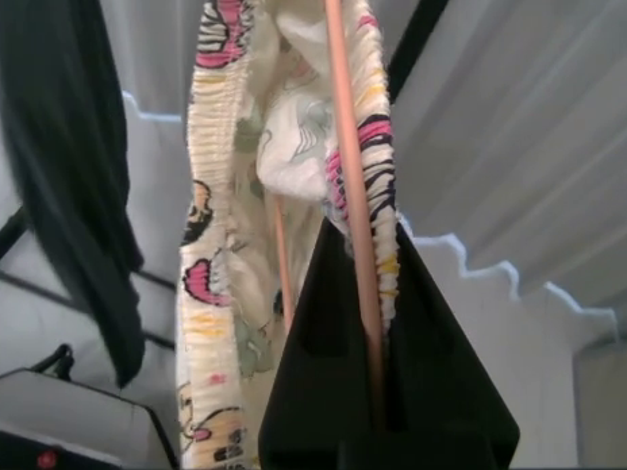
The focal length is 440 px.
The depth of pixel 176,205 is 129.3 centimeters.
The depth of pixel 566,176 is 102.9 centimeters.
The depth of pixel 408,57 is 92.3 centimeters.
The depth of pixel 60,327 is 106.4 centimeters.
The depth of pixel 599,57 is 81.1 centimeters.
